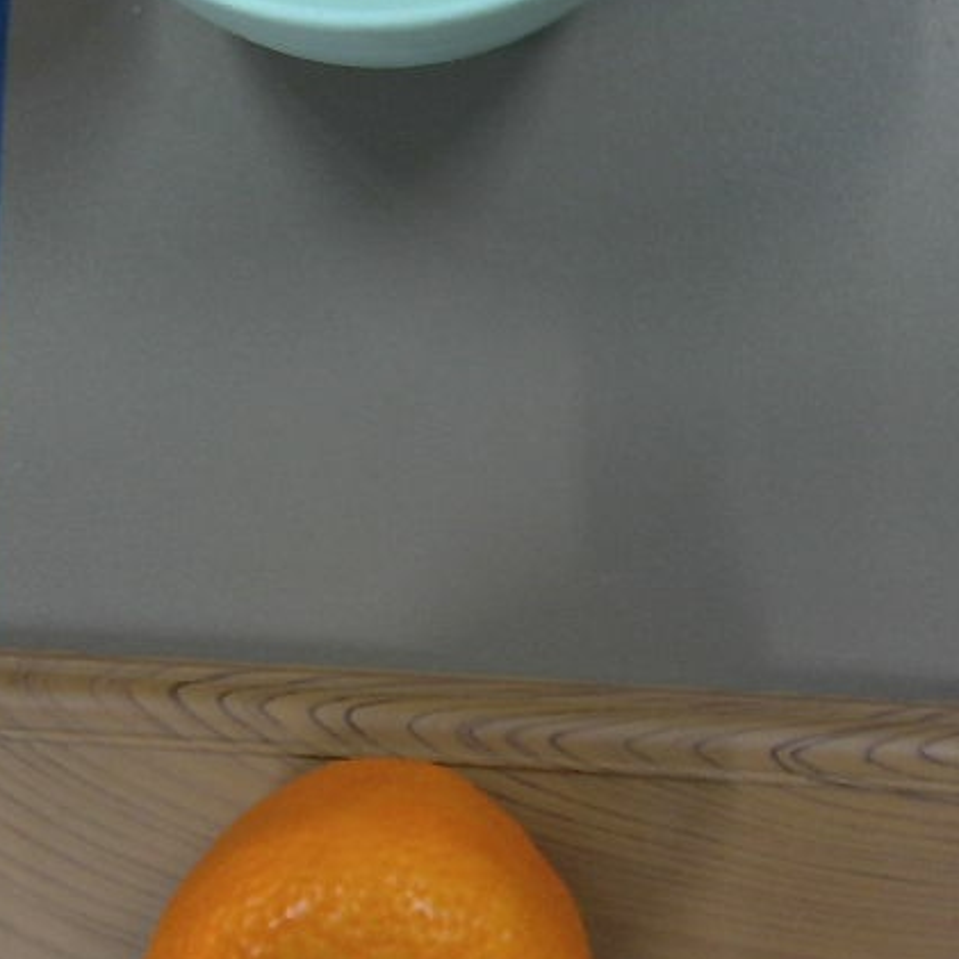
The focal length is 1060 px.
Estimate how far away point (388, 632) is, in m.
0.212
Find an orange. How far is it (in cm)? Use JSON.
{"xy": [376, 882], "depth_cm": 15.2}
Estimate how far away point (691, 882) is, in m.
0.195
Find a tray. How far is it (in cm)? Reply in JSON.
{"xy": [757, 848], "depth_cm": 19.5}
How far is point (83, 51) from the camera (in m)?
0.223
